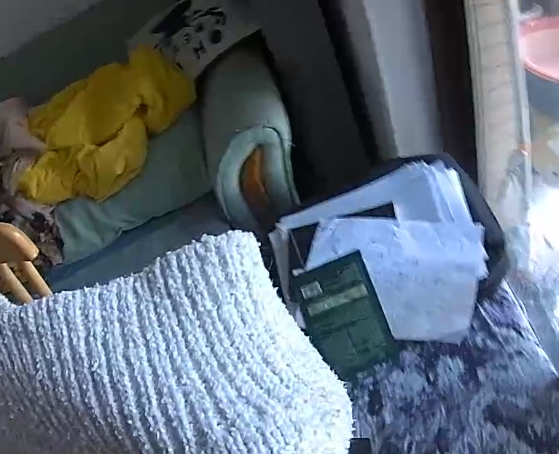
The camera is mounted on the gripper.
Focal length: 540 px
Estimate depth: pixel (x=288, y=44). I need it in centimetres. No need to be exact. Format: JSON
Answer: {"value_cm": 115}
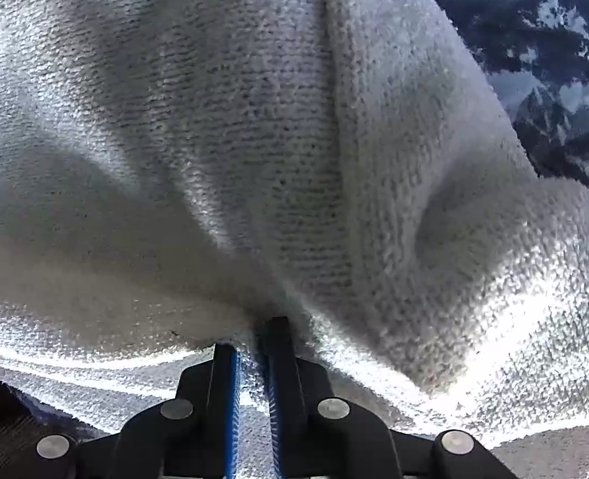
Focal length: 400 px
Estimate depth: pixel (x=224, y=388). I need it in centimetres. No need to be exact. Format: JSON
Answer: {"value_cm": 7}
